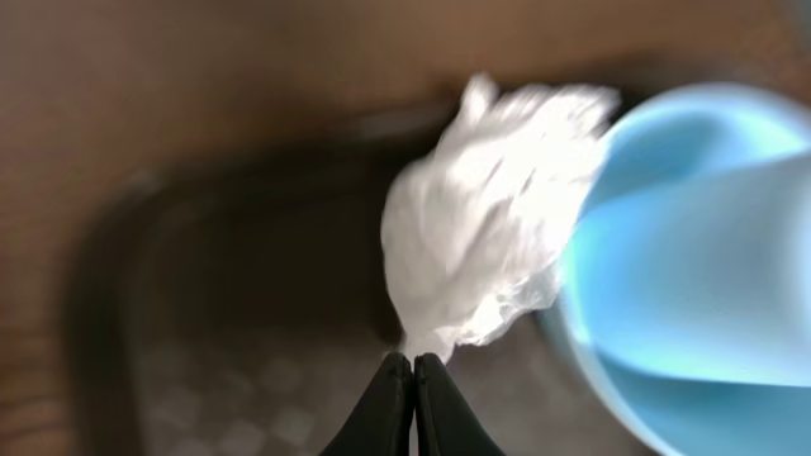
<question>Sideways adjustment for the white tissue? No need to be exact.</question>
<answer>Right 2 cm.</answer>
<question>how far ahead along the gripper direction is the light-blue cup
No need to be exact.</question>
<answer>Roughly 7 cm.</answer>
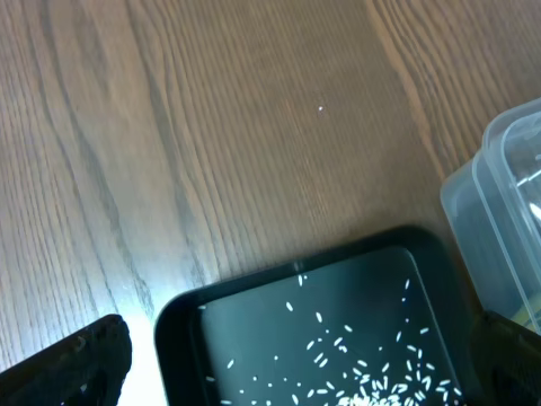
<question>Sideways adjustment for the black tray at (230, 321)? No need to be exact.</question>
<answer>Left 5 cm.</answer>
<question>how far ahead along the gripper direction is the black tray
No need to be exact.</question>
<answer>Roughly 12 cm.</answer>
